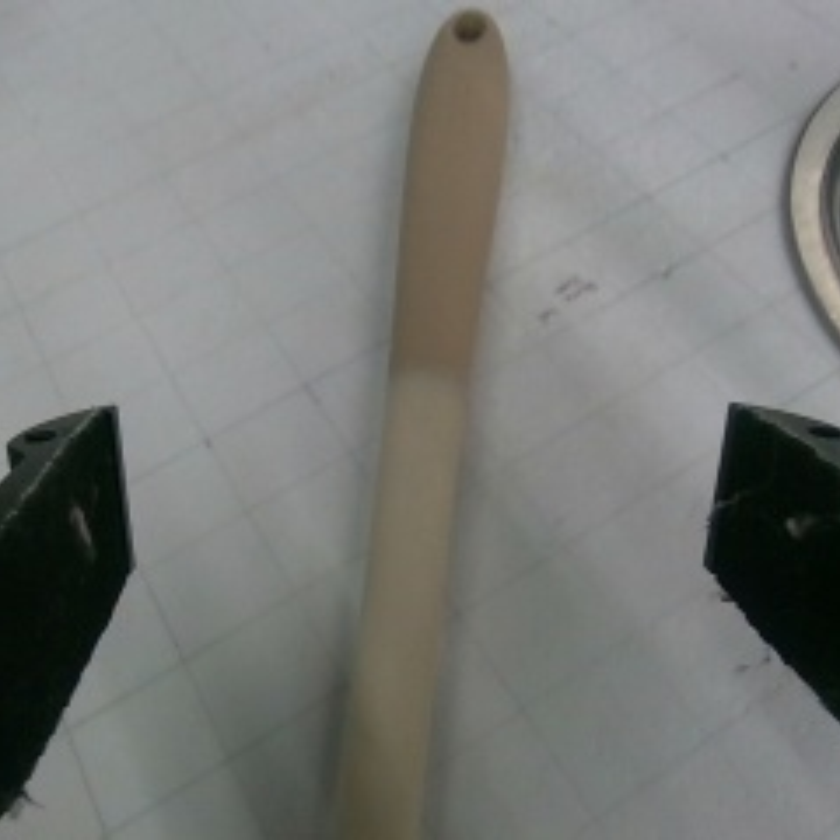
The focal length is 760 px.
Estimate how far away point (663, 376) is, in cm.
16.0
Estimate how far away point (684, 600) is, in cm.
13.8
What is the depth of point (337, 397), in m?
0.165
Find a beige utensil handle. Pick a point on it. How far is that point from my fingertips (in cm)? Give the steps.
Where the fingertips would meet: at (401, 462), depth ≈ 11.2 cm
Beige utensil handle: at (456, 155), depth ≈ 18.7 cm
Ahead = object depth - fingertip depth = 18.7 - 11.2 = 7.5 cm
Right of the fingertips ≈ 2.0 cm
Down from the fingertips ≈ -7.1 cm
Total distance = √(ahead² + right² + down²) = √(7.5² + 2.0² + (-7.1)²) = 10.5 cm
